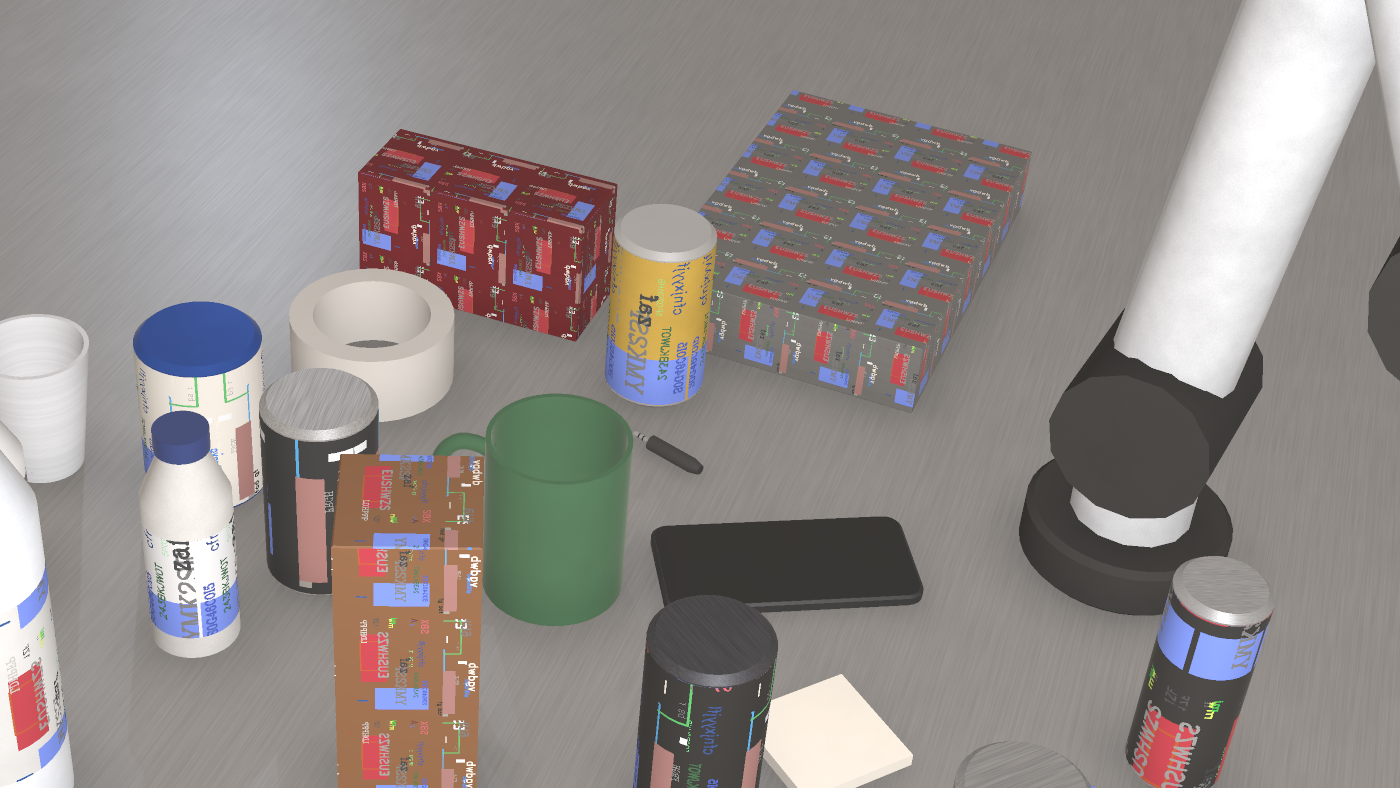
The camera sees the can at x=308, y=467 at a depth of 1.2 m.
In camera coordinates, the surface at x=987, y=271 has a depth of 1.6 m.
The depth of the tile at x=830, y=738 is 1.2 m.
Between the surface at x=515, y=727 and the box at x=490, y=231, the one closer to the camera is the surface at x=515, y=727.
The surface at x=159, y=543 sits 1.2 m from the camera.
